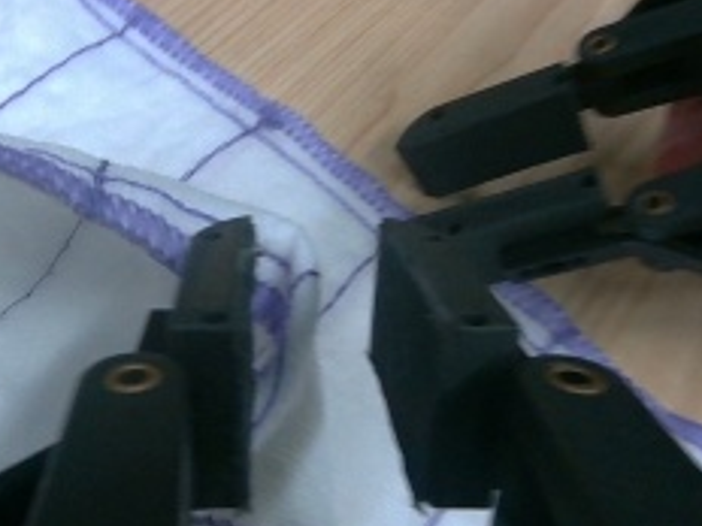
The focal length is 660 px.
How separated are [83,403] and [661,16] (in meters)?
0.139

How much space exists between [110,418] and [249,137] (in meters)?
0.114

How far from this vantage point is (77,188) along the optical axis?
14.2cm

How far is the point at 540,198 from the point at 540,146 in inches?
1.01

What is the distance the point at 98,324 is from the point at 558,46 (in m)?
0.166

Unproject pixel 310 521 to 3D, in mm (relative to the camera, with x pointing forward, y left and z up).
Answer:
(128, 8, -50)

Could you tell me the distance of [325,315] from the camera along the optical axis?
0.145m

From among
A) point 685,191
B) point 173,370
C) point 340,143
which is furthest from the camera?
point 340,143

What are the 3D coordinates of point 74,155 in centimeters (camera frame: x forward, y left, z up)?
(14.7, 6.5, 2.5)

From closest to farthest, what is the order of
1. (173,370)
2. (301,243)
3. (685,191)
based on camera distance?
(173,370) < (685,191) < (301,243)

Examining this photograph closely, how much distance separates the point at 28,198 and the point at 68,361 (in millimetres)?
43

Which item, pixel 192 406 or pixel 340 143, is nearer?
pixel 192 406

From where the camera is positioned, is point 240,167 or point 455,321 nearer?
point 455,321

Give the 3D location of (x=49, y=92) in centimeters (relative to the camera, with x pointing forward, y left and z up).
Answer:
(15.7, 7.6, 4.3)

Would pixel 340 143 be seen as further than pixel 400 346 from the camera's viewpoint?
Yes

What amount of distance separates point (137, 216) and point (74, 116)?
0.116 feet

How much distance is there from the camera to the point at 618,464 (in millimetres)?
61

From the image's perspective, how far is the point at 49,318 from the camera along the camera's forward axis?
0.122 meters

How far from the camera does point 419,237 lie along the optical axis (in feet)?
0.329

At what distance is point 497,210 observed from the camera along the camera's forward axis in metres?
0.140

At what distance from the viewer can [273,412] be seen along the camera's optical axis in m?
0.122

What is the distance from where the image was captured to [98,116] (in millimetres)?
157

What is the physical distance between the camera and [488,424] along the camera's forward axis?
78mm
